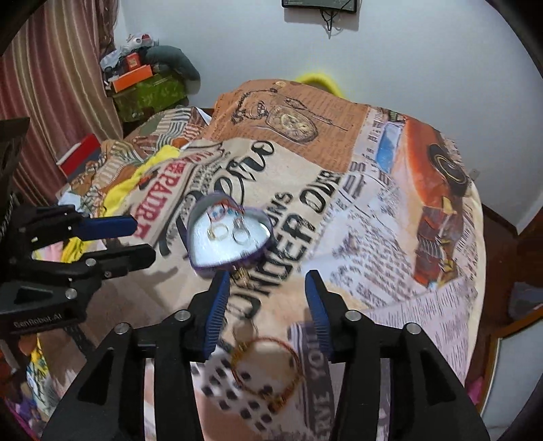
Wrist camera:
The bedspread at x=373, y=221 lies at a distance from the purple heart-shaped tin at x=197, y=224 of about 0.259m.
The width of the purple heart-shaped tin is 0.100m.
